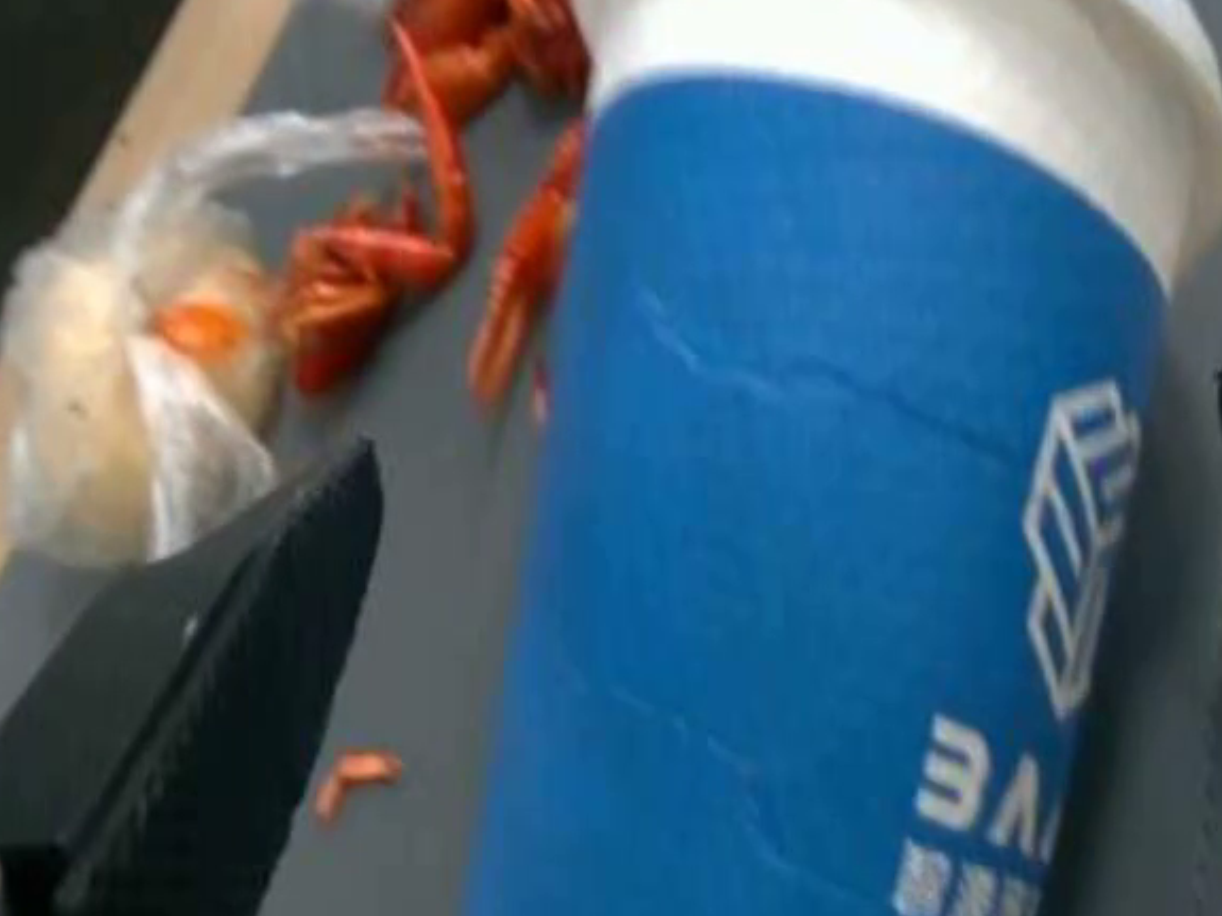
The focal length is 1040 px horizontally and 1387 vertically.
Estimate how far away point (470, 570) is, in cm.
22.0
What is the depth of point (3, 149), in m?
0.473
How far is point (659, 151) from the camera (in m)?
0.115
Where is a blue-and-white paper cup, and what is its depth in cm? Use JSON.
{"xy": [910, 149], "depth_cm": 10.1}
